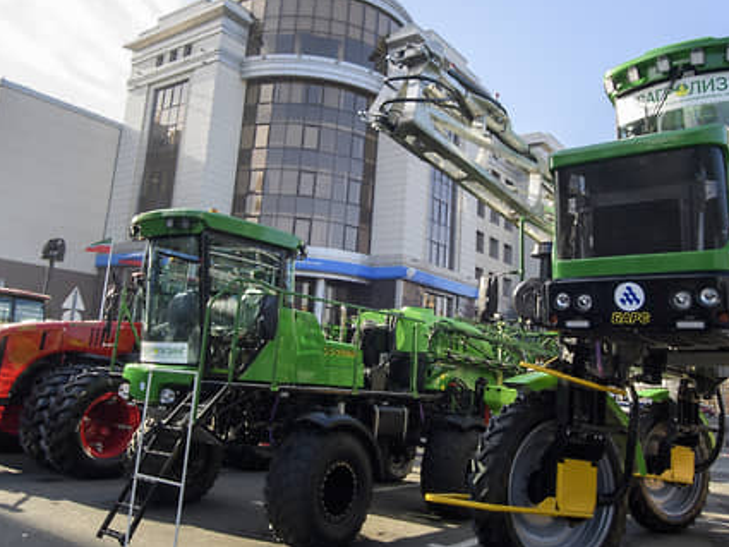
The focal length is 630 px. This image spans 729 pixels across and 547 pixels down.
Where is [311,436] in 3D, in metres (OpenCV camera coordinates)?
(-0.50, 1.52, 6.05)

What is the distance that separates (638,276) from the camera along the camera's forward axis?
4.31 metres

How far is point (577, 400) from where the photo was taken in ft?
16.1

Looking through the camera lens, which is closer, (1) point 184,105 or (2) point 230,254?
(2) point 230,254

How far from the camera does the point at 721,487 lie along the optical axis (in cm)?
1211

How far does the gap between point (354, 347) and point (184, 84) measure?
32.4 m

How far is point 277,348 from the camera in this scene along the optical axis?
6.83m

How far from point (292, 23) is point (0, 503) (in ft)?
106

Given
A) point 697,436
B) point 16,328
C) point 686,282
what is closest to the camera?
point 686,282

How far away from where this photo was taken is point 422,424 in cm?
890

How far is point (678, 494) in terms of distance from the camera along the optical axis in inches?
313

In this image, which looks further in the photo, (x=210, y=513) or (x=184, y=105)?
(x=184, y=105)

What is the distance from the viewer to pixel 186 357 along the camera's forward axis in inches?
267

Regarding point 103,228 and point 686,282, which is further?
point 103,228

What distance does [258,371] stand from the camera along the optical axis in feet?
21.9

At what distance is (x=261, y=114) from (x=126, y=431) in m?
27.5

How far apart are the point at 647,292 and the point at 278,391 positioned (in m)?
4.03

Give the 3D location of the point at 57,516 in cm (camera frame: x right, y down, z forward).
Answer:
(-317, 250, 672)

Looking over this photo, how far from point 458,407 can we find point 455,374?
591 millimetres

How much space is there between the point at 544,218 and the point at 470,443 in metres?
3.15

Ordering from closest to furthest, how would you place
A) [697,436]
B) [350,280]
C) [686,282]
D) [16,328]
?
[686,282]
[697,436]
[16,328]
[350,280]

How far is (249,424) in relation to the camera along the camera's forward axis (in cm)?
714

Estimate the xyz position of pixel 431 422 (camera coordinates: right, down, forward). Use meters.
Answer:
(0.87, 1.89, 8.14)
